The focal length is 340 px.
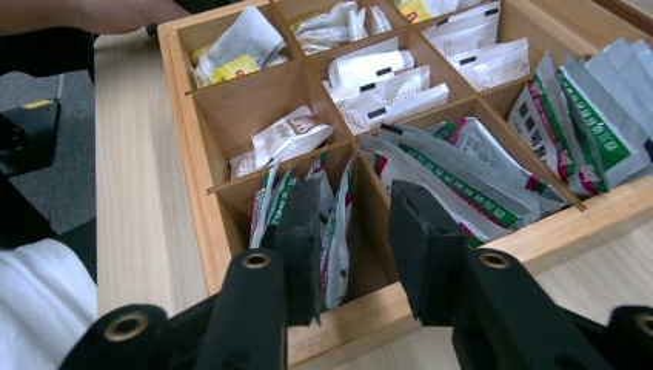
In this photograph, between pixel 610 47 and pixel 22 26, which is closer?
pixel 610 47

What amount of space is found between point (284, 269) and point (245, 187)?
0.092 meters

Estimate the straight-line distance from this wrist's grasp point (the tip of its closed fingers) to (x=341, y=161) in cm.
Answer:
5.6

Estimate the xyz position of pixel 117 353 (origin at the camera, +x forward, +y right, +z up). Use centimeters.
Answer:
(5.2, -3.2, -2.6)

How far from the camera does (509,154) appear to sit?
0.521 ft

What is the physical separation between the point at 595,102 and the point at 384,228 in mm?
114

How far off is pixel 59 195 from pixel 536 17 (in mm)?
1250

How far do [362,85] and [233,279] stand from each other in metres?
0.164

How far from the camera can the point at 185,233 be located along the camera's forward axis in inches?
8.79

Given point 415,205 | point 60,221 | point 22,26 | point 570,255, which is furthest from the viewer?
point 60,221

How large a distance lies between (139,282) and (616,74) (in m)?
0.280

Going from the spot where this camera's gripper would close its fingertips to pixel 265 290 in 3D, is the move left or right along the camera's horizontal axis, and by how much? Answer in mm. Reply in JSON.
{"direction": "left", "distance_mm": 20}

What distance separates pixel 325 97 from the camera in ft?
0.583

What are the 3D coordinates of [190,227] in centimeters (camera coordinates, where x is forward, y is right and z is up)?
(22.5, -9.1, -2.9)

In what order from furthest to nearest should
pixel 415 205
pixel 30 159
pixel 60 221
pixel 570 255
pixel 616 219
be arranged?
1. pixel 30 159
2. pixel 60 221
3. pixel 570 255
4. pixel 616 219
5. pixel 415 205

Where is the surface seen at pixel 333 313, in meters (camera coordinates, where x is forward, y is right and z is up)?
(0.118, 0.003, -0.046)

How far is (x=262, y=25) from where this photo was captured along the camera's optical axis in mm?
216

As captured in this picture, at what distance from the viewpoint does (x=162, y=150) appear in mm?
264

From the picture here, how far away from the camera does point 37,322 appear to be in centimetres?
22.9

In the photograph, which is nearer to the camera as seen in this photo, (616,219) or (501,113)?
(616,219)

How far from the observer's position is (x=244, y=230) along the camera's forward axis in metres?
0.181

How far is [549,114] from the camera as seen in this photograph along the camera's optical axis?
0.507 feet

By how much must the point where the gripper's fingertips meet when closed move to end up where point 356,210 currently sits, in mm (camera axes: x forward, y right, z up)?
(66, 7, -7)

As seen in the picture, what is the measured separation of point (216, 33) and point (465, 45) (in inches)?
6.72

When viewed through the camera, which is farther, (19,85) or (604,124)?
(19,85)

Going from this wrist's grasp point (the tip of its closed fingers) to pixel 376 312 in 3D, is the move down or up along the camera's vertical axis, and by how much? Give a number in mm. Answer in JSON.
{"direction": "down", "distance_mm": 38}

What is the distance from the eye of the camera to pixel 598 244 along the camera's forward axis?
0.187 metres
